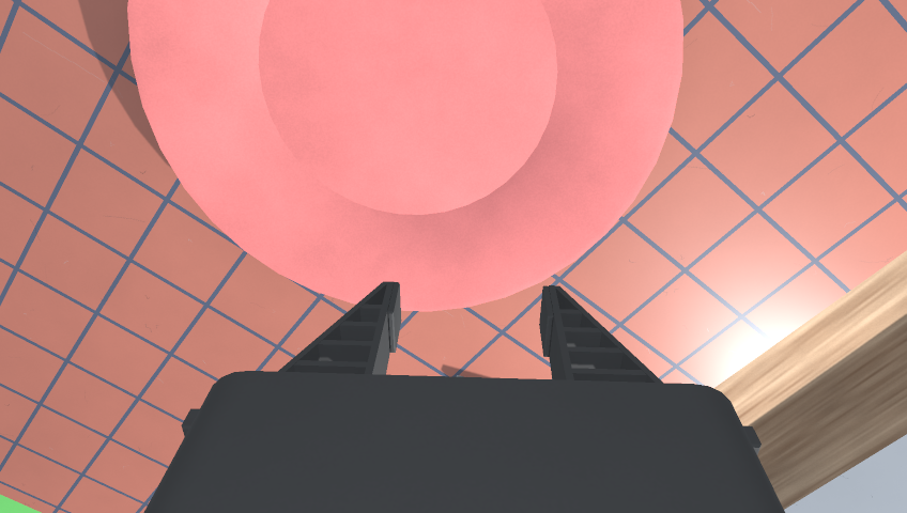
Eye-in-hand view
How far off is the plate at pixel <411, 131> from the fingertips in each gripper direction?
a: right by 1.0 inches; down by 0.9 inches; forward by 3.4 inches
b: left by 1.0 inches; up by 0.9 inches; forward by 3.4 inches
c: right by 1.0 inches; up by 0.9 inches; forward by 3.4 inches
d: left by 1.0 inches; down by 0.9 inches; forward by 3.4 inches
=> b
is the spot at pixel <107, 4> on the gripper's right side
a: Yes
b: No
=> b
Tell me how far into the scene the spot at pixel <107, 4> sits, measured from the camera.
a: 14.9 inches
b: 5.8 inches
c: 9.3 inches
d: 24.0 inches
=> c
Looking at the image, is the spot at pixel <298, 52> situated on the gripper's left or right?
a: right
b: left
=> b
